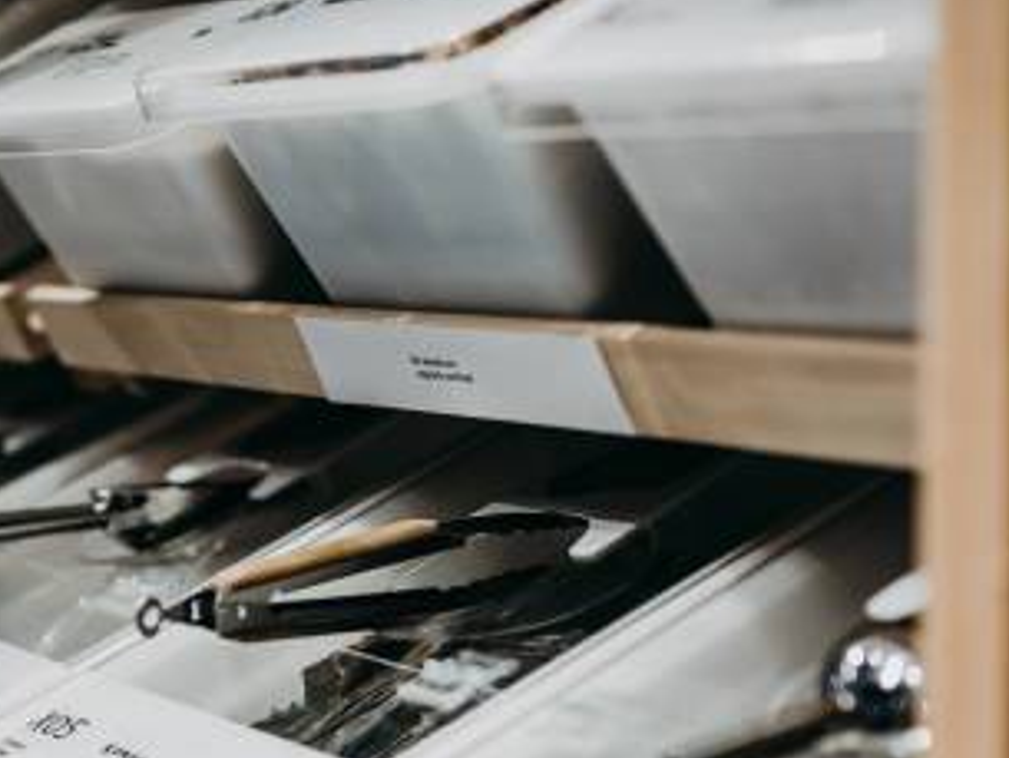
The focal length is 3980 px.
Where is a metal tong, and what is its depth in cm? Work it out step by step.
Pixel: (421, 604)
Edges: (137, 617), (640, 544)
Size in the image = √((640 - 137)² + (617 - 544)²) = 508 px
Real size ≈ 22.8 cm
Depth = focal length · real size / size in the image = 3980 · 22.8 / 508 = 178.6 cm
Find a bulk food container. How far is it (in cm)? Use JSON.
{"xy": [309, 710], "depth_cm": 176.3}
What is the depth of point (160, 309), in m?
1.969
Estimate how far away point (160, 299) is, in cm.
197.9
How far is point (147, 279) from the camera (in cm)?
200.7
